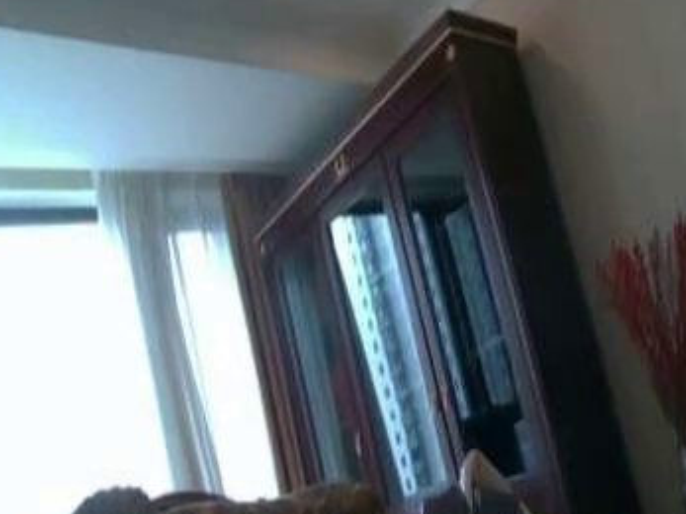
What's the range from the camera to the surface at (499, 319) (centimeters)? Roughly 228.3 centimeters.
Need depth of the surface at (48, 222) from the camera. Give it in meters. 3.397 meters or so.
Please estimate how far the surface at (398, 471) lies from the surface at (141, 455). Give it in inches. Somewhere around 52.1 inches.
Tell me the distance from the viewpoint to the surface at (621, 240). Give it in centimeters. It's about 221.2 centimeters away.
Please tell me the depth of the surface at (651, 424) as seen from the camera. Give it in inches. 84.0 inches, roughly.
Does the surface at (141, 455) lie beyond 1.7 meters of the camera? yes
